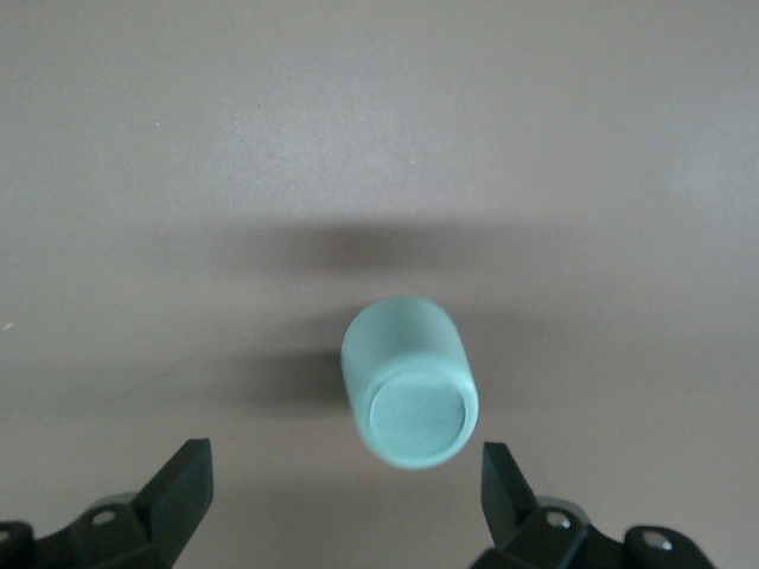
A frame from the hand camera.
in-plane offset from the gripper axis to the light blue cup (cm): right: 2, up: 1
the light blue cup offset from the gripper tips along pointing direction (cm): 4
